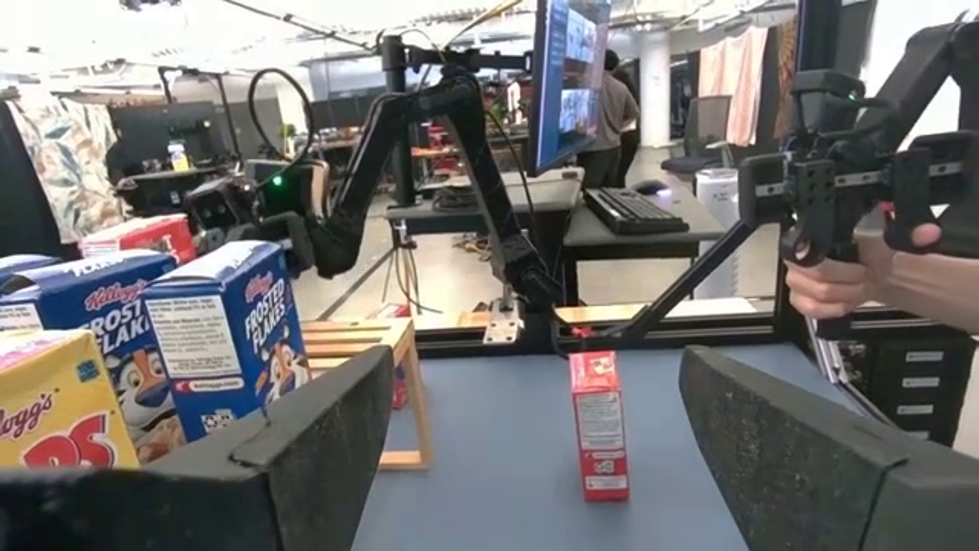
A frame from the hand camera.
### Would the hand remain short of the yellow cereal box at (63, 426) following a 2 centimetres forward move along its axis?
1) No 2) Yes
2

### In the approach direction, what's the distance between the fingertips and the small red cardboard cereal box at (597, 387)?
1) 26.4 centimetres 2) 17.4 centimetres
1

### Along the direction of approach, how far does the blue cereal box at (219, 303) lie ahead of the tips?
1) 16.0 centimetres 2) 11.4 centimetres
2

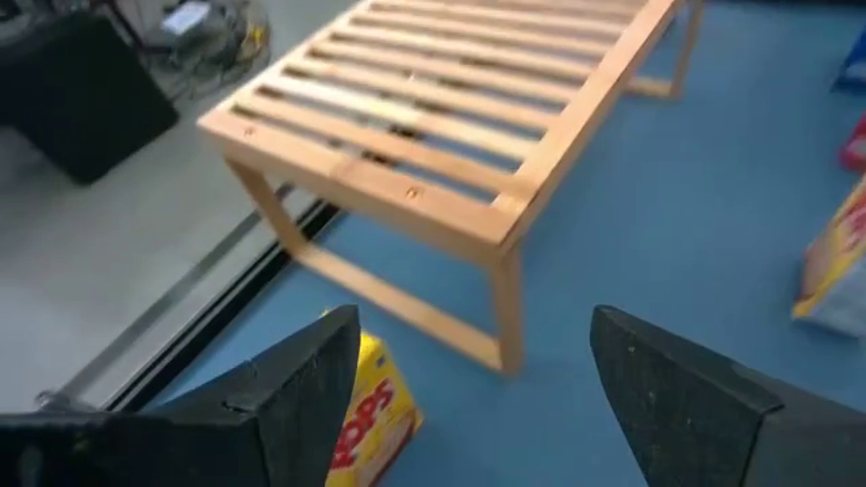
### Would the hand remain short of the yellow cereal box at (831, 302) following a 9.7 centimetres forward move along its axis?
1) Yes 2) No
1

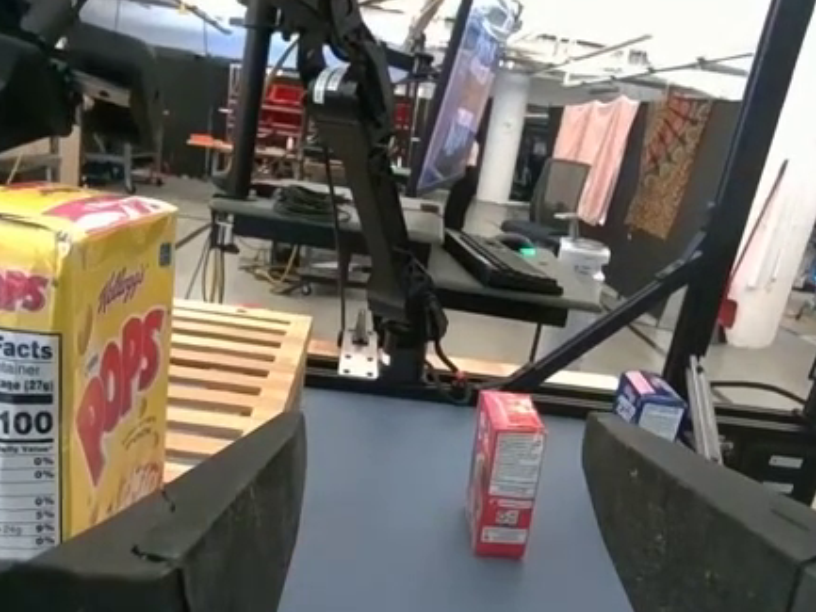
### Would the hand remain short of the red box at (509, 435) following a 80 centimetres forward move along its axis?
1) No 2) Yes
1

